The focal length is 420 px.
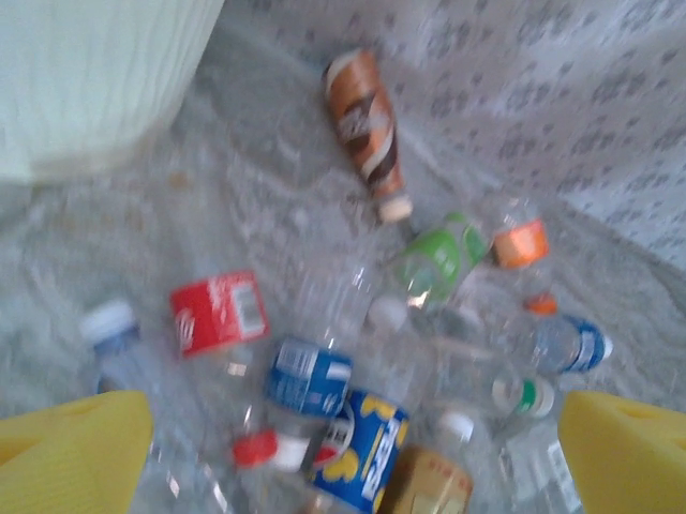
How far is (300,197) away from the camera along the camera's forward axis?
15.72 inches

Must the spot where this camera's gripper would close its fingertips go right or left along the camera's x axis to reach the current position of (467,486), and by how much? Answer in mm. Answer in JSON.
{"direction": "right", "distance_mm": 93}

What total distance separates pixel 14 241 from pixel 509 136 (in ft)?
1.68

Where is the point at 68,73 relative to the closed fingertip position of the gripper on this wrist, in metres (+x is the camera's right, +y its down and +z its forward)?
(-0.131, -0.120, 0.100)

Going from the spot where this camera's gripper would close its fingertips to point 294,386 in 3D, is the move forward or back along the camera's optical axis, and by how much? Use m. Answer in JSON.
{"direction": "forward", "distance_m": 0.201}

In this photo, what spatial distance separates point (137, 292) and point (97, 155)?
3.94 inches

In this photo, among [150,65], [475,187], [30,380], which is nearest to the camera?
[150,65]

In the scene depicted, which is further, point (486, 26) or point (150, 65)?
point (486, 26)

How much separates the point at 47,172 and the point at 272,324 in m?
0.19

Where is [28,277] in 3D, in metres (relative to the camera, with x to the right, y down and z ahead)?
(-0.214, 0.014, 0.278)

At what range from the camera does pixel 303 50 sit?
0.45 metres

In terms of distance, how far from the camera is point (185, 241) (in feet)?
1.10

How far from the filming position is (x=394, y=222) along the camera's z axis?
44.8cm

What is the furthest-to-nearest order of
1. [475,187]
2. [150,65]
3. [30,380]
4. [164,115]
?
[475,187] > [164,115] > [30,380] > [150,65]

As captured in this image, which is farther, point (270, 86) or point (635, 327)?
point (635, 327)

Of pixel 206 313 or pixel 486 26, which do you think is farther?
pixel 486 26

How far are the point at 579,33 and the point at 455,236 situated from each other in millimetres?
221

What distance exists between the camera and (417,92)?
1.597ft

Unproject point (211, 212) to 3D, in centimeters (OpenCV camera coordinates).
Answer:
(-11.5, -3.8, 35.3)

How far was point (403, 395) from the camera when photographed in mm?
395

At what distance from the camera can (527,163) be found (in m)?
0.56

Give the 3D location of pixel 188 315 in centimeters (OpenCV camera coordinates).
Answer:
(-10.5, 3.8, 27.5)

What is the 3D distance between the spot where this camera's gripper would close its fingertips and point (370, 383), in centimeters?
29.9

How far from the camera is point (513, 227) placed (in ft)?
1.52

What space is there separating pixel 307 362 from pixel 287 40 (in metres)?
0.34

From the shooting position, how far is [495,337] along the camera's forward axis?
18.63 inches

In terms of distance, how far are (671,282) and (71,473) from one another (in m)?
0.88
